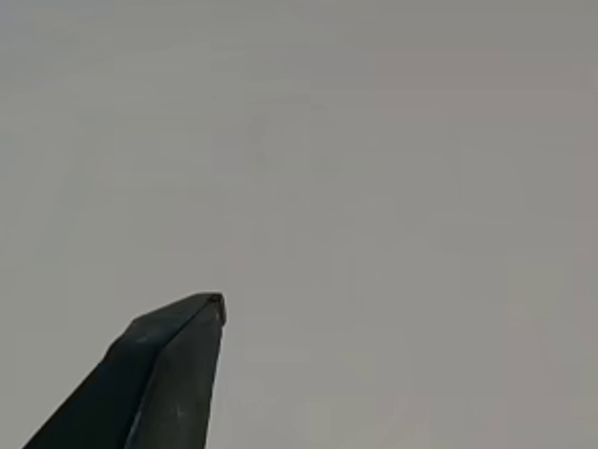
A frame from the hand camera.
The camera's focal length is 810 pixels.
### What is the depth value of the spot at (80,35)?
0.448 meters

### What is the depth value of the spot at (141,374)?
0.096 meters

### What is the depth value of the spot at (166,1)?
0.476 meters

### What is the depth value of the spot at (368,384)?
0.229 meters

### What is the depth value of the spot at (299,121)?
0.353 meters

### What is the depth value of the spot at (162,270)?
0.280 meters

